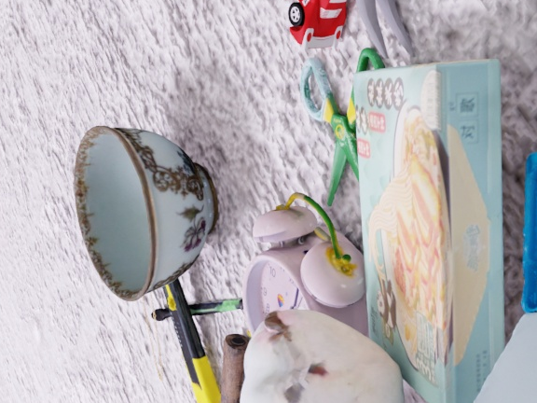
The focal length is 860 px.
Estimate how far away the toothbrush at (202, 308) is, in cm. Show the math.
Edges: (152, 315), (242, 303)
Actual span parallel to the image plane ≈ 9.2 cm
Apparent span = √((242 − 152)² + (315 − 303)²) = 91 px
Distance from the camera = focal length × actual span ÷ apparent span = 860 × 9.2 ÷ 91 = 86.9 cm
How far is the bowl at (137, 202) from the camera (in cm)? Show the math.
Edges: (135, 129), (135, 301)
Actual span parallel to the image plane ≈ 16.0 cm
Apparent span = 301 − 129 = 172 px
Distance from the camera = focal length × actual span ÷ apparent span = 860 × 16.0 ÷ 172 = 80.0 cm
